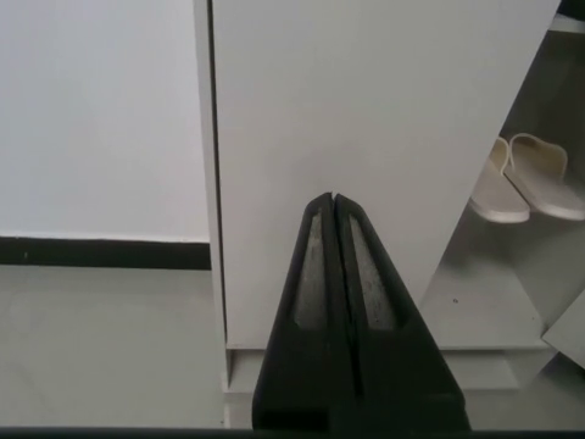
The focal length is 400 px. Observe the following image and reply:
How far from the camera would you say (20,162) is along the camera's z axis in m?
0.677

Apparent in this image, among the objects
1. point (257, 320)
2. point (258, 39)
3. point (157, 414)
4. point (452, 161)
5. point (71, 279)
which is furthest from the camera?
point (71, 279)

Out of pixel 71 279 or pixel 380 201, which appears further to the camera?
pixel 71 279

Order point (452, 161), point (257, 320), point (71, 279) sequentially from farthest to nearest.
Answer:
point (71, 279), point (257, 320), point (452, 161)

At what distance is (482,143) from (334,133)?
0.441 ft

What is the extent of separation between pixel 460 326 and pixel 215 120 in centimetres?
51.2

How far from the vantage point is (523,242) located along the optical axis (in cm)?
69.6

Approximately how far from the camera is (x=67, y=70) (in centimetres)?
58.2

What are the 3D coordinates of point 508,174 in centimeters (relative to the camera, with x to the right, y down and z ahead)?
(29.4, -6.1, 53.3)

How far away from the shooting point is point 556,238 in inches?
24.19

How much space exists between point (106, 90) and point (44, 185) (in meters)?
0.231

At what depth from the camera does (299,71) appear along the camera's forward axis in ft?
0.969

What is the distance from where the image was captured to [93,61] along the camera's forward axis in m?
0.575

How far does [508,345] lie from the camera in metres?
0.601

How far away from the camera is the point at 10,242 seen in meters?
0.772

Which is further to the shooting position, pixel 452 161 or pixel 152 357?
pixel 152 357

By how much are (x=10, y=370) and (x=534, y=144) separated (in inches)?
34.95

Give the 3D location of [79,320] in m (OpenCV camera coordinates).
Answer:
(-0.389, 0.184, 0.729)

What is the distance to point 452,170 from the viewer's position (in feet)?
1.200

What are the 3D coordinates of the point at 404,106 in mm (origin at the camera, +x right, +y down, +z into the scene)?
(90, -91, 321)

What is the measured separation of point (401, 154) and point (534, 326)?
1.533ft

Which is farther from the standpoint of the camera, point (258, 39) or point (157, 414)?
point (157, 414)

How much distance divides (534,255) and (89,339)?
0.786 m
